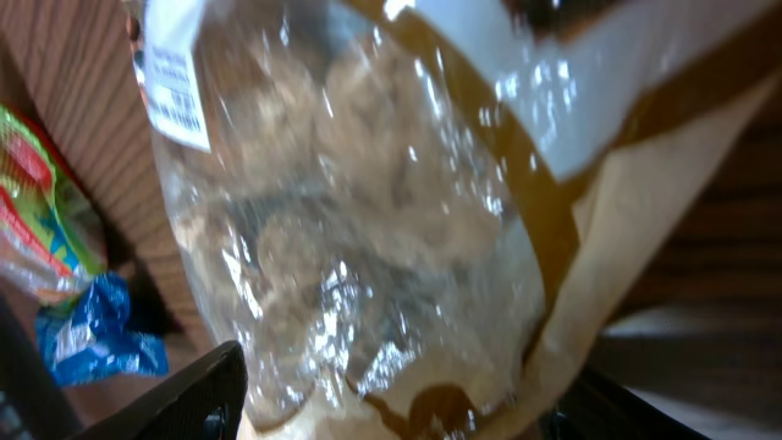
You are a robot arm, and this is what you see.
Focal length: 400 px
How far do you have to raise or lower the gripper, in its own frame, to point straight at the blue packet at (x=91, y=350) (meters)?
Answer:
down 0.072
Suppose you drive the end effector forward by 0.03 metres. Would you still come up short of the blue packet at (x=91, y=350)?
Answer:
Yes
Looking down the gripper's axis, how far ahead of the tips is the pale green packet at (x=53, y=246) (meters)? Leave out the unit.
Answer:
0.104
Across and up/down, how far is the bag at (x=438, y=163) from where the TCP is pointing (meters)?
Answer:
right 0.011 and up 0.046
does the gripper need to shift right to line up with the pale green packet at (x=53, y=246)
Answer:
No
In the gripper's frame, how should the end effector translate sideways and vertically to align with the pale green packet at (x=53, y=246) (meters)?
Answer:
left 0.172 and down 0.026
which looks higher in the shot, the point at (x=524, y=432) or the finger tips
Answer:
The finger tips
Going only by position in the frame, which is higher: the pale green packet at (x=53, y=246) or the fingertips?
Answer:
The pale green packet at (x=53, y=246)
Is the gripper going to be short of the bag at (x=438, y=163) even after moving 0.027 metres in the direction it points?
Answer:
No
